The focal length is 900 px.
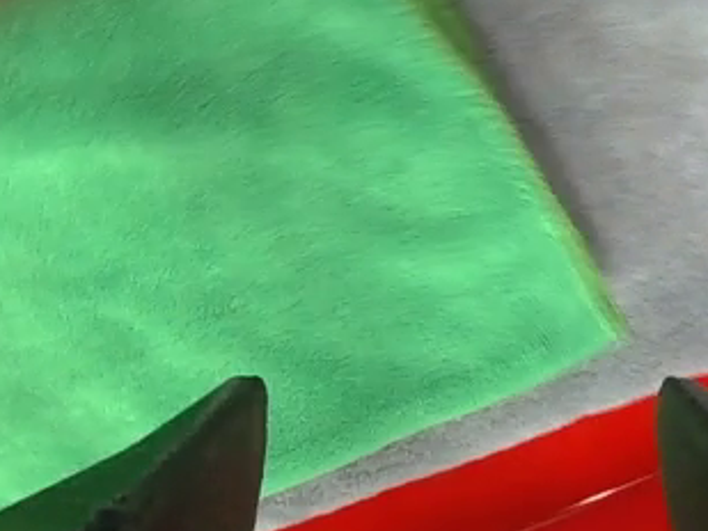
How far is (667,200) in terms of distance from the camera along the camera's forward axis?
0.226 metres

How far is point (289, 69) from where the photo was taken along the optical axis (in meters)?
0.188

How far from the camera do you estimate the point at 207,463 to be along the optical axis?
11.7 cm

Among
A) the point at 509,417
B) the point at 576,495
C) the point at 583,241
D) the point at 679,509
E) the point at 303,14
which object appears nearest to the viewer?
the point at 679,509

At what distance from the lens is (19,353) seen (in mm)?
237

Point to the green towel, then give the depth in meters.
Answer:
(140, 268), 0.220 meters

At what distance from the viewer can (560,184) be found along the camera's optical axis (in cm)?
22.4

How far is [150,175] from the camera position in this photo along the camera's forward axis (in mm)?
204

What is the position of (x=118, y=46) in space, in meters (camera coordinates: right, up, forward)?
(-0.046, 0.044, 0.186)

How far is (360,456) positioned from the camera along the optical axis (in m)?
0.250

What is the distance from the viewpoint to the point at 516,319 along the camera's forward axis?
223 mm

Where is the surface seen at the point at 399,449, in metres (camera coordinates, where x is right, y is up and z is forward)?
(0.014, -0.055, 0.269)

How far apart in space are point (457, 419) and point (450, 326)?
1.91 inches

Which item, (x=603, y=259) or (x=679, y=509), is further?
(x=603, y=259)

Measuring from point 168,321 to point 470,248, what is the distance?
0.253 ft

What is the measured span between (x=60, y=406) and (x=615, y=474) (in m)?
0.192

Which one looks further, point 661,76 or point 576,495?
point 576,495

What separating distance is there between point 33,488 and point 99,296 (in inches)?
2.86
